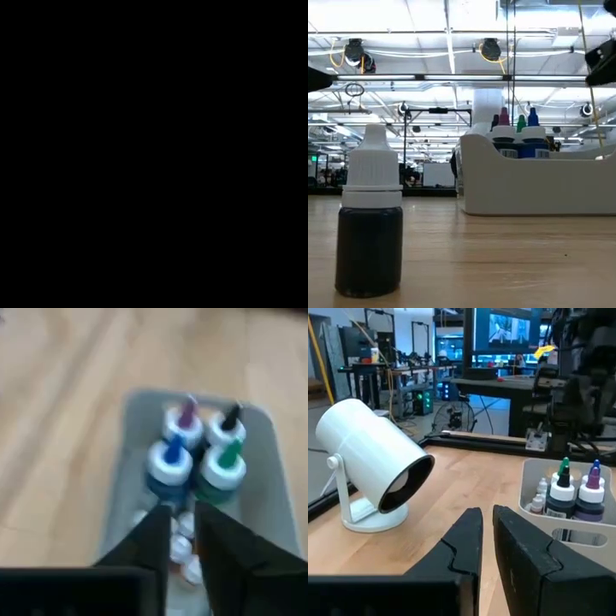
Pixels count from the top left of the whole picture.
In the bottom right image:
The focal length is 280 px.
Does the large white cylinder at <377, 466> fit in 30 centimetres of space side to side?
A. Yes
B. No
A. Yes
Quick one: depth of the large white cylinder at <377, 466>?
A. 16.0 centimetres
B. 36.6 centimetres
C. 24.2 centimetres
B. 36.6 centimetres
